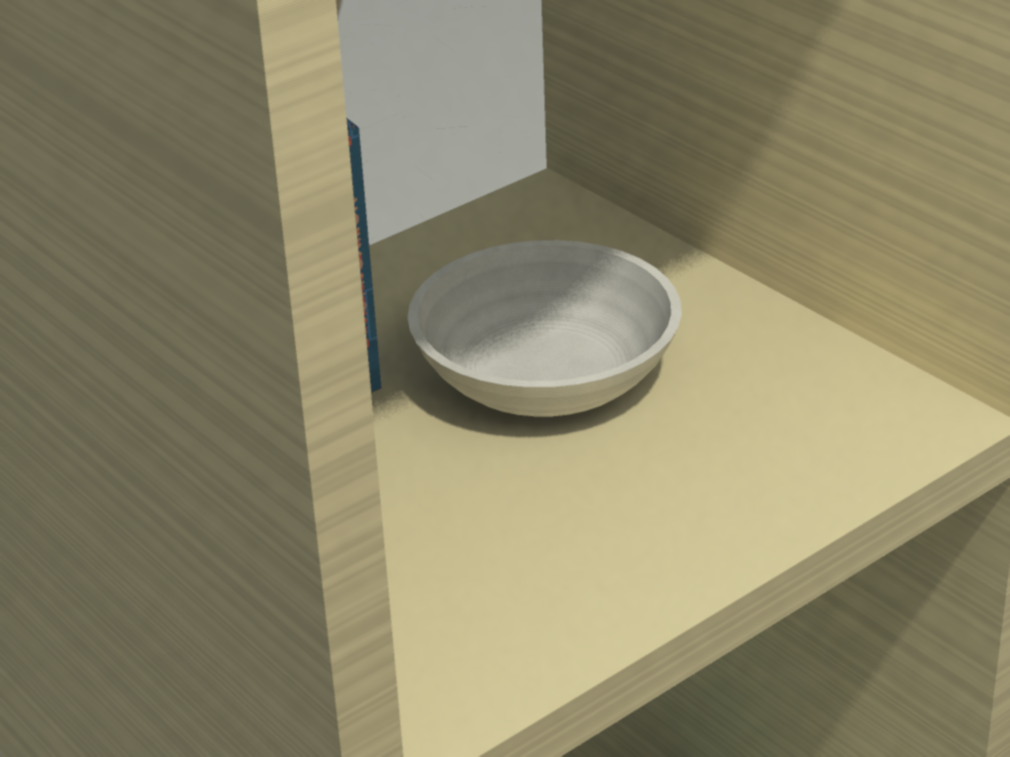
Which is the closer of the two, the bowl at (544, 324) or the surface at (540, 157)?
The bowl at (544, 324).
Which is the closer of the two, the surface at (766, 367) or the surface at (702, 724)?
The surface at (766, 367).
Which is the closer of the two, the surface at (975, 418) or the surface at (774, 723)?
The surface at (975, 418).
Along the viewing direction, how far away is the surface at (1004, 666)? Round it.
67 centimetres.
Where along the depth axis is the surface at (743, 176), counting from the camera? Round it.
67 centimetres.
